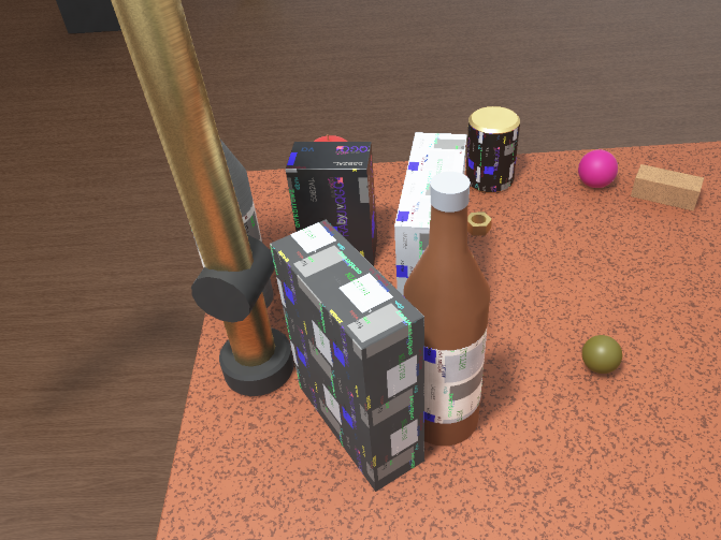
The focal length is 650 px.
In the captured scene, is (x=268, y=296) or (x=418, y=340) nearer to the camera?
(x=418, y=340)

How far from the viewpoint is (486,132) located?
0.913 meters

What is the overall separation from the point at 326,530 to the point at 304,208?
0.388 m

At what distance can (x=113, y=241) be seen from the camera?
2.072 m

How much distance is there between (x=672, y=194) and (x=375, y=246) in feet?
1.421

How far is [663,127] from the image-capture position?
236.2cm

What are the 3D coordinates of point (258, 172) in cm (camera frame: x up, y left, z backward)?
(16.0, 16.7, -106.8)

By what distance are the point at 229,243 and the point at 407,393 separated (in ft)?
0.700

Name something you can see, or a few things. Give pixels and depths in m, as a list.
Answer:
- box [667, 187]: 0.916 m
- ball [602, 354]: 0.692 m
- bottle [450, 315]: 0.538 m

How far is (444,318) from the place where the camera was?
540 millimetres

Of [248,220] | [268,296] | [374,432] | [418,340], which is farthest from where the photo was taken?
[268,296]

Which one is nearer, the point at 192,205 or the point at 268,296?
the point at 192,205

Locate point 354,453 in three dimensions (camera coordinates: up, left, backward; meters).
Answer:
(-0.182, 0.006, -0.643)

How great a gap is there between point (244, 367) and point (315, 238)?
20.3 cm

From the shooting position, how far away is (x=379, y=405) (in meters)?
0.548

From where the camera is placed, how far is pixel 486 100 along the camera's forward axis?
259.4cm

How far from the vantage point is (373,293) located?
0.534 meters

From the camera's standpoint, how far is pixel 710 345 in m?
0.738
